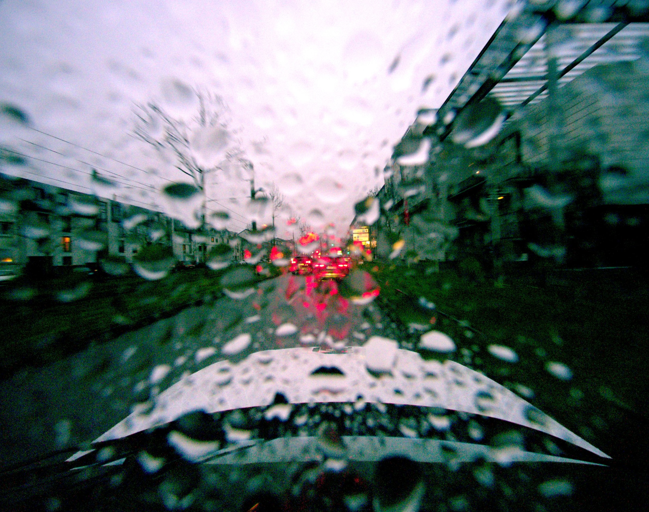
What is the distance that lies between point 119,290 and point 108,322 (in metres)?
8.15

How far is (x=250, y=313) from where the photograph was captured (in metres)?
6.66

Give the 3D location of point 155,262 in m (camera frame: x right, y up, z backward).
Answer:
(-36.73, -1.65, -51.42)

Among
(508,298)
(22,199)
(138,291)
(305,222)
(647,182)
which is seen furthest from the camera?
(305,222)

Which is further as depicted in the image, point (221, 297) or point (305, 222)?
point (305, 222)

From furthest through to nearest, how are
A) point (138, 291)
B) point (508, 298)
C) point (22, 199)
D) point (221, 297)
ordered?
point (22, 199)
point (138, 291)
point (221, 297)
point (508, 298)

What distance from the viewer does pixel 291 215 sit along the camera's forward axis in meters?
37.2

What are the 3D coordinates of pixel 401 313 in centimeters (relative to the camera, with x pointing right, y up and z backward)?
(173, -138, -576)

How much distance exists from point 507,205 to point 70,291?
2958cm

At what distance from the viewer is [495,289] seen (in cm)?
856

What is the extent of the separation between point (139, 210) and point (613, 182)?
66.3m

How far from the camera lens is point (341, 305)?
38.4 feet

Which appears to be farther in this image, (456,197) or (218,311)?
(456,197)

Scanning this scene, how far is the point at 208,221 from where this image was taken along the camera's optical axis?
11118mm

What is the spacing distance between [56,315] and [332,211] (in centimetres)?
2702

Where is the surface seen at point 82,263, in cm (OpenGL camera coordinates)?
(-3695, -127, -3638)

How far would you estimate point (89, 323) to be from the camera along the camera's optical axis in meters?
5.11

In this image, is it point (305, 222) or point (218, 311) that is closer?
point (218, 311)

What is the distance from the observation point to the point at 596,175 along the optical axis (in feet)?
55.8

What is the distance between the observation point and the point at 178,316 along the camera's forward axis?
657cm

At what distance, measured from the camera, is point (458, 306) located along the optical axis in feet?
19.9

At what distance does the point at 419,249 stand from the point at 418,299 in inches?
1447

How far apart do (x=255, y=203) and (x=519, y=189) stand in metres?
20.2
